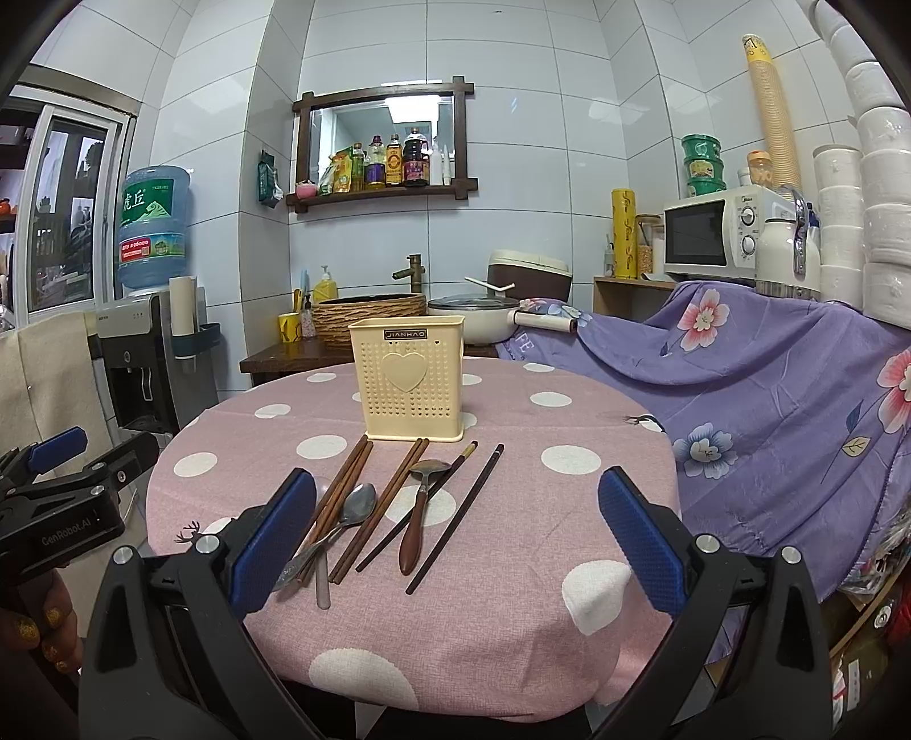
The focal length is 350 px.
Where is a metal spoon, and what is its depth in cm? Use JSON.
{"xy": [358, 504], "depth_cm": 30.5}
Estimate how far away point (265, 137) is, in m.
0.95
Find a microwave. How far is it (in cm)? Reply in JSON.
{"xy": [713, 232], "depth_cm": 72.4}
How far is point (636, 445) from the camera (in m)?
0.40
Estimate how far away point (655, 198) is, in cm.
109.4
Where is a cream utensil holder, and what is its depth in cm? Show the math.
Position in the image: (406, 361)
Endpoints: (357, 378), (461, 378)
Apparent size = 461 - 357 = 104 px
Physical size ≈ 13.3 cm
Depth = focal length · physical size / apparent size = 350 · 13.3 / 104 = 44.8 cm
